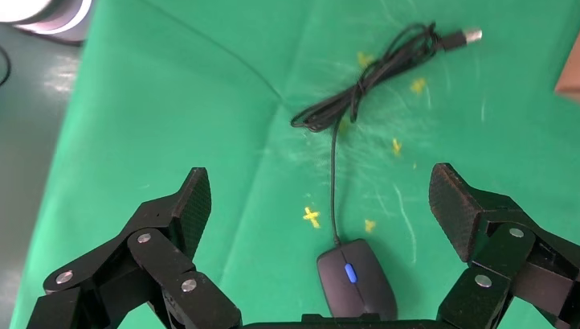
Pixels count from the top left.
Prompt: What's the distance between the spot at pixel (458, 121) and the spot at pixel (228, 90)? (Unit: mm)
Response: The real-world distance between the spot at pixel (458, 121) and the spot at pixel (228, 90) is approximately 204 millimeters.

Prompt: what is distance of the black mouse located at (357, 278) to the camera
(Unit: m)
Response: The estimated depth of the black mouse located at (357, 278) from the camera is 0.31 meters.

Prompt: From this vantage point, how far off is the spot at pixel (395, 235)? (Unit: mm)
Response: The spot at pixel (395, 235) sits 323 millimeters from the camera.

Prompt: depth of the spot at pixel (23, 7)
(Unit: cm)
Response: The distance between the lens and the spot at pixel (23, 7) is 24 centimeters.

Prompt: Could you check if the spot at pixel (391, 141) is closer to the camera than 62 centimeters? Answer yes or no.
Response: Yes

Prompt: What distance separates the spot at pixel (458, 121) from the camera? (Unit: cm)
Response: In camera coordinates, the spot at pixel (458, 121) has a depth of 31 centimeters.

